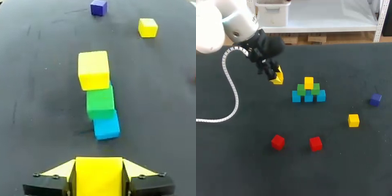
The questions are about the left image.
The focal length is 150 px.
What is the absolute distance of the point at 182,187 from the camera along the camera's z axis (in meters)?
0.167

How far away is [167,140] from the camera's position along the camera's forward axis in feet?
0.659

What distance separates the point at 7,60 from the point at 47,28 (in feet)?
0.397

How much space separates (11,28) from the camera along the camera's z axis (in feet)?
1.122

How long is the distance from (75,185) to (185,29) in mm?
397

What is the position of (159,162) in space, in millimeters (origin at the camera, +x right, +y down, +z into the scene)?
(86, 89, 188)

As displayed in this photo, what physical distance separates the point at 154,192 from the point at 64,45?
0.958 feet

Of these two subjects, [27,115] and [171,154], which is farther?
[27,115]

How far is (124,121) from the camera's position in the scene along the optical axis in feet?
0.714

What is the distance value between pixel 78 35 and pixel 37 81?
0.132 metres

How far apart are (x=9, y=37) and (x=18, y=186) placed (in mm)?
340

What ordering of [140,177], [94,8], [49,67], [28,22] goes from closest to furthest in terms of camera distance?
1. [140,177]
2. [49,67]
3. [94,8]
4. [28,22]

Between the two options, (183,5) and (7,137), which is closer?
(7,137)

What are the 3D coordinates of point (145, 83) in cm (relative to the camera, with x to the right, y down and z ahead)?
(7.9, -2.4, 24.5)

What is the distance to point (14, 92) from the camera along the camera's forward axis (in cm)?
24.8

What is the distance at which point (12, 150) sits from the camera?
0.661 ft

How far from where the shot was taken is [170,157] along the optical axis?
0.190m

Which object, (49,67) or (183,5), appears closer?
(49,67)

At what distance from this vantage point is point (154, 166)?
186 millimetres

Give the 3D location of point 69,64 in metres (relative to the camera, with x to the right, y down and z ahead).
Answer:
(-0.052, -0.061, 0.270)

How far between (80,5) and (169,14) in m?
0.245

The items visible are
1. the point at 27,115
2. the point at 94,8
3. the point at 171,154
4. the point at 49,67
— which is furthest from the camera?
the point at 94,8

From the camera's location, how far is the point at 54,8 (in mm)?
368
